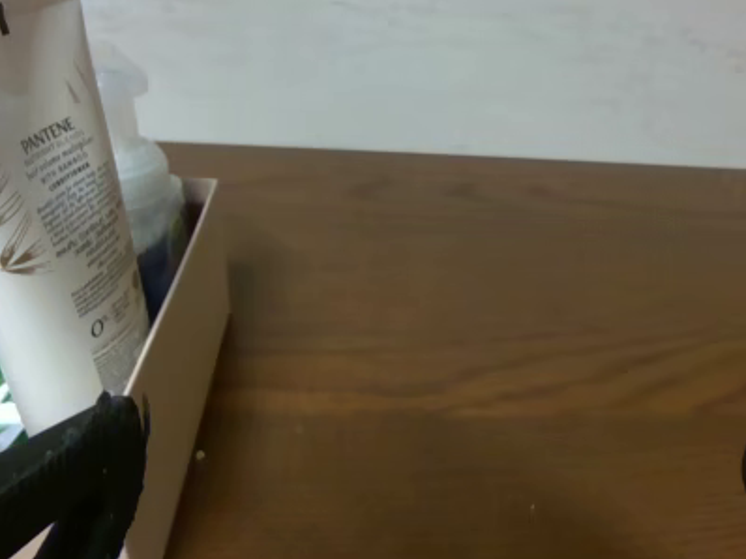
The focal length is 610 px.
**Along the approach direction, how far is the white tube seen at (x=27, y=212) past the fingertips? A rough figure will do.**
roughly 9 cm

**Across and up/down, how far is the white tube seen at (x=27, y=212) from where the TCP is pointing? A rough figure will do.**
12 cm to the left, then 0 cm up

